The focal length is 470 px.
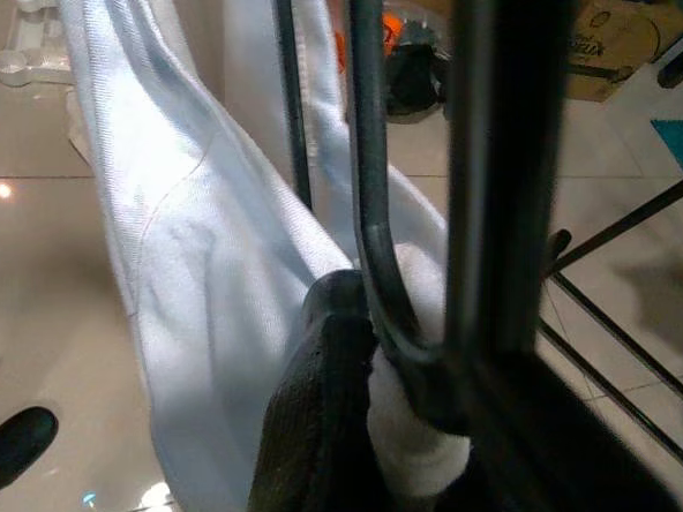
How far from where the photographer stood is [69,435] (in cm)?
65.2

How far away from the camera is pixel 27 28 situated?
918 mm

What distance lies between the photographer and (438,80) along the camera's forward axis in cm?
105.7

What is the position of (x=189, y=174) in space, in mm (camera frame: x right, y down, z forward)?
(-46, -24, 139)

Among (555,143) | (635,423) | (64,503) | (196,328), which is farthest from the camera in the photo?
(635,423)

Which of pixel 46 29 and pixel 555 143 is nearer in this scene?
pixel 555 143

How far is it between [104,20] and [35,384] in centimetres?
69.6

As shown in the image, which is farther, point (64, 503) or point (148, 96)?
point (64, 503)

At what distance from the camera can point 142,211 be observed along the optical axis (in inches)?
5.57

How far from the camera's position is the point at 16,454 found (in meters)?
0.609

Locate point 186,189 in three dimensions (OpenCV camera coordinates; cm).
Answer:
(-4.6, -2.0, 13.8)

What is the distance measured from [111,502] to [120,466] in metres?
0.045

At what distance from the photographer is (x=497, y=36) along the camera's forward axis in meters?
0.051

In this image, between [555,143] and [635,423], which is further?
[635,423]

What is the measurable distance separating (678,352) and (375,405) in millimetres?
1253

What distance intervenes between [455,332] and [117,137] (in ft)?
0.426

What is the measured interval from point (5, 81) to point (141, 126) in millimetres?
957

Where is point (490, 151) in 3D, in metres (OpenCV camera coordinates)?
(0.017, -0.012, 0.053)

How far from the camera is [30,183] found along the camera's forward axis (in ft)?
2.606

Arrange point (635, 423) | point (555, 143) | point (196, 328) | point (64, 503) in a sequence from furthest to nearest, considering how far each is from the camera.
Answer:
1. point (635, 423)
2. point (64, 503)
3. point (196, 328)
4. point (555, 143)

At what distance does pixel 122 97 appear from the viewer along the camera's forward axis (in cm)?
14.3

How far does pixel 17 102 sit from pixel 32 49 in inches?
4.72

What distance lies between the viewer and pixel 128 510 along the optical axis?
63.2 cm
